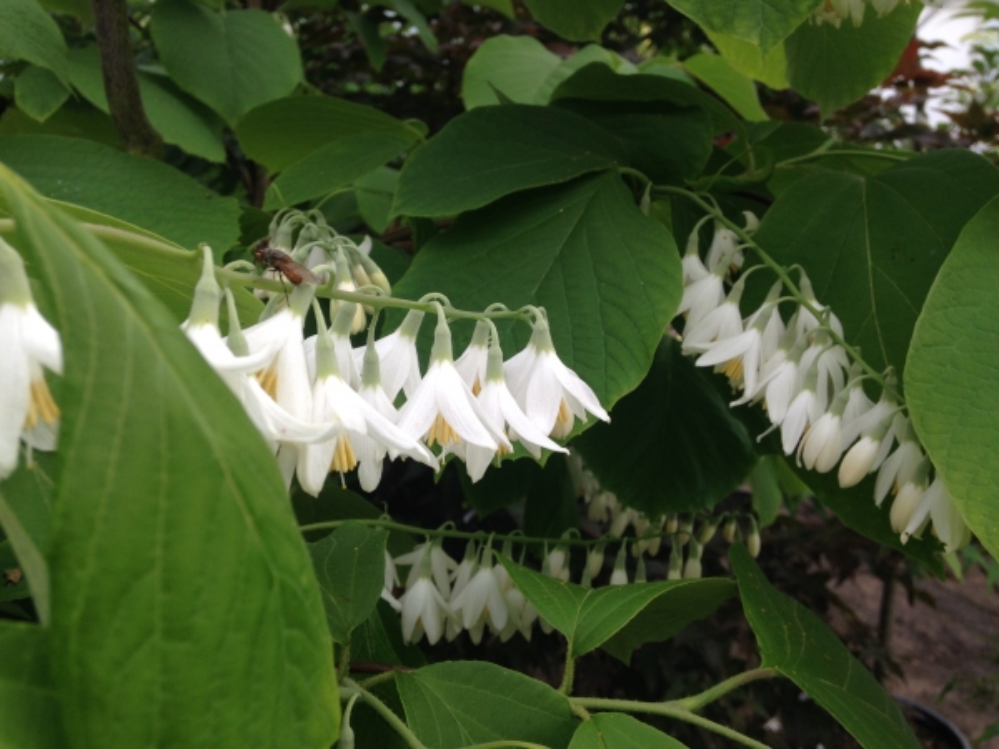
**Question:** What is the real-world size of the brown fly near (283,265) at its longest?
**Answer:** 10 millimeters

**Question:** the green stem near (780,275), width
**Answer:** 2 millimeters

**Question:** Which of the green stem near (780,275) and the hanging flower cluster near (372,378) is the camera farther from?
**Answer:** the green stem

